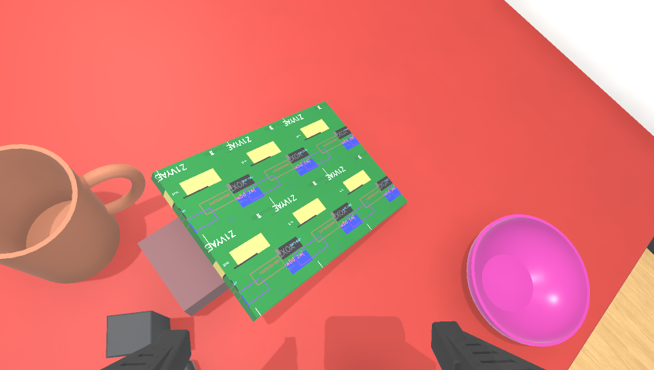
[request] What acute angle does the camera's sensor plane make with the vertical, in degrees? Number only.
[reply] 67
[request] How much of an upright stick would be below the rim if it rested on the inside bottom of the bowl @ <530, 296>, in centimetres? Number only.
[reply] 3.8
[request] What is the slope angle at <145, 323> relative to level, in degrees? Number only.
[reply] 0
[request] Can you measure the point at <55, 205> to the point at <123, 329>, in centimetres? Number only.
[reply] 16.1
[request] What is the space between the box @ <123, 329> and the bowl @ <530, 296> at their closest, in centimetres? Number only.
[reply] 25.7
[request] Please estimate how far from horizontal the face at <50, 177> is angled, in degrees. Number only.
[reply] 90
